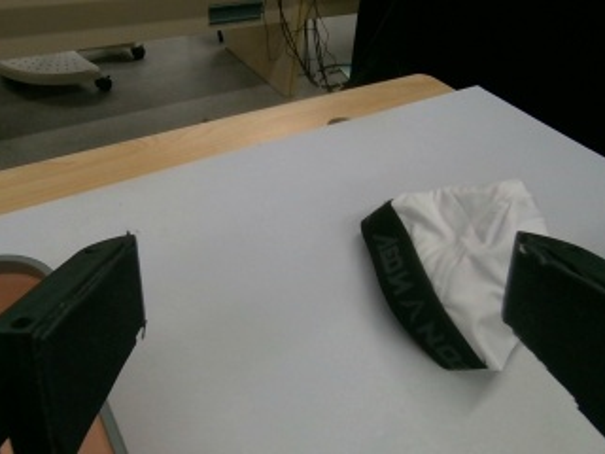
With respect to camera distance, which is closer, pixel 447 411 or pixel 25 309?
pixel 25 309

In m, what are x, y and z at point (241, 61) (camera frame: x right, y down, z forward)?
(-0.302, -0.811, 1.993)

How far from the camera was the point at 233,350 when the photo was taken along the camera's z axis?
11.37 inches

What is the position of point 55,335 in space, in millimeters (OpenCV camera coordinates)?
(-37, 16, 59)

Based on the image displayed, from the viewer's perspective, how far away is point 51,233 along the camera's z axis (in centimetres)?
33.9

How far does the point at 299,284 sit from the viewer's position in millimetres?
338

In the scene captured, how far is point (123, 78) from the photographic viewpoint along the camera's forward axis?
5.707 feet

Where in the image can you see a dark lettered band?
[409,292]

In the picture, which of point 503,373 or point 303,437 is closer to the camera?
point 303,437

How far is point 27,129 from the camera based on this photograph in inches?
55.41

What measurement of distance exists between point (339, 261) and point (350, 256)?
0.013m

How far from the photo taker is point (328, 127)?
513 millimetres

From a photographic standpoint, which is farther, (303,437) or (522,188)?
(522,188)

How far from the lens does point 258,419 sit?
0.259 meters

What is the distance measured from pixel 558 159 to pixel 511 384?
1.139 feet

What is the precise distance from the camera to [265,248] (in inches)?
14.19

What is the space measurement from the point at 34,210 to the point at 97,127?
1.276 m

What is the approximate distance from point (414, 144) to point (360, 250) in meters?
0.203
